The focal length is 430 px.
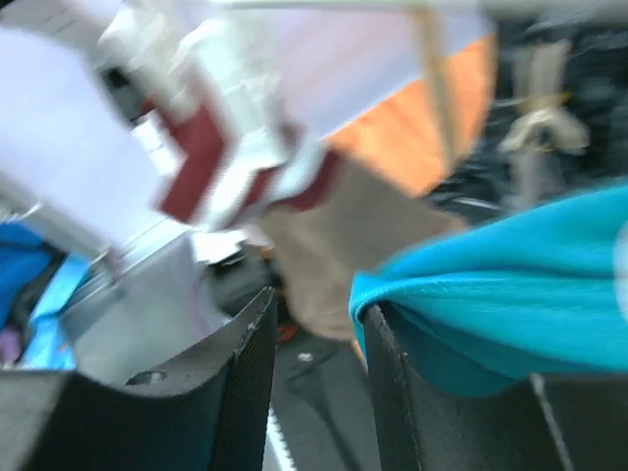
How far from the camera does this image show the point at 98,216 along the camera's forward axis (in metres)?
0.736

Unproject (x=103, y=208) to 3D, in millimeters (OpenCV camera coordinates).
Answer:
(-357, -46, 731)

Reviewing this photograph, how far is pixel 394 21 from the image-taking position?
26.51 inches

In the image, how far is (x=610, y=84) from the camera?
36.7 cm

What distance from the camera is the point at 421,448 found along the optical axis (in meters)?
0.064

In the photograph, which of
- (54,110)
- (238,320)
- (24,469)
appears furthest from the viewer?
(54,110)

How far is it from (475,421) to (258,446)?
0.078 m

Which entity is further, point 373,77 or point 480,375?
point 373,77

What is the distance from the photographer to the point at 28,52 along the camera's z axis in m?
0.545

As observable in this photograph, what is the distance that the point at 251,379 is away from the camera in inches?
3.82

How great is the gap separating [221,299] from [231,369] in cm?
40.2

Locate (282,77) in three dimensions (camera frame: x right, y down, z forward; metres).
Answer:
(-0.048, -0.240, 0.659)

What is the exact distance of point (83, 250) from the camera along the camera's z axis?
751 mm

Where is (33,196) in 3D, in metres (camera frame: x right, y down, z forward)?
(-0.432, -0.060, 0.664)

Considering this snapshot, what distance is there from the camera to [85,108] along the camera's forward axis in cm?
61.7

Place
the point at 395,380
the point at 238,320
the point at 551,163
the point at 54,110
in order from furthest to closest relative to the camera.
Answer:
1. the point at 54,110
2. the point at 551,163
3. the point at 238,320
4. the point at 395,380

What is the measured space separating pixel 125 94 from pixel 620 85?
496mm

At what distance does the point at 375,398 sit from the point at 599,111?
0.400m

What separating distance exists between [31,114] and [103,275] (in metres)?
0.306

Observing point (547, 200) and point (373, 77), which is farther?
point (373, 77)

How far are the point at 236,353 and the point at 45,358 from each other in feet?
2.560

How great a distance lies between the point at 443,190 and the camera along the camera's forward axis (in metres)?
0.537
